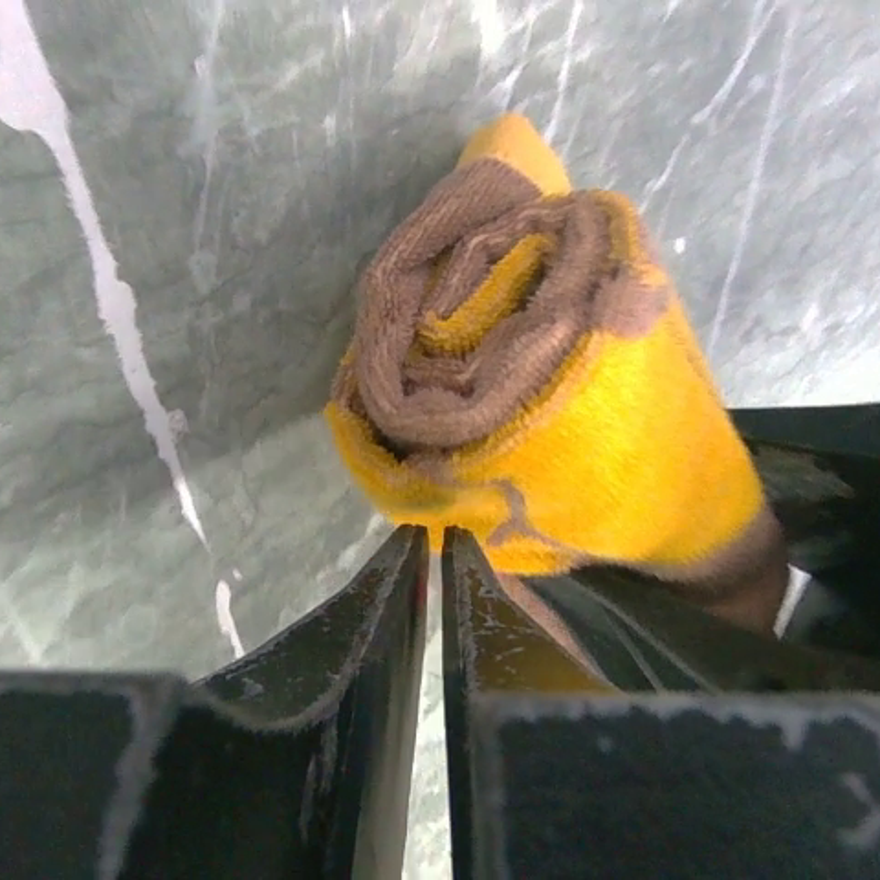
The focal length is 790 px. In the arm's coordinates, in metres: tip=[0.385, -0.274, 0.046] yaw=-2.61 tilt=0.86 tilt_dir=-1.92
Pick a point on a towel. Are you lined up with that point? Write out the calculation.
Towel: at (528, 422)
Going straight down, the gripper lands at: (320, 471)
Offset right in the picture ≈ 0.005 m
Offset up in the picture ≈ 0.027 m
Picture right, in the arm's axes = (cos(yaw), sin(yaw)) = (cos(-2.61), sin(-2.61)) = (-0.862, -0.507)
Picture up, in the arm's axes = (-sin(yaw), cos(yaw)) = (0.507, -0.862)
Move = offset right × picture right + offset up × picture up = 0.005 × (-0.862, -0.507) + 0.027 × (0.507, -0.862) = (0.009, -0.026) m
Target = tip + move = (0.385, -0.274) + (0.009, -0.026) = (0.394, -0.300) m
Length of the move = √(0.009² + (-0.026)²) = 0.028 m
Lined up (within 0.02 m)? 0.028 ≥ 0.02, so no
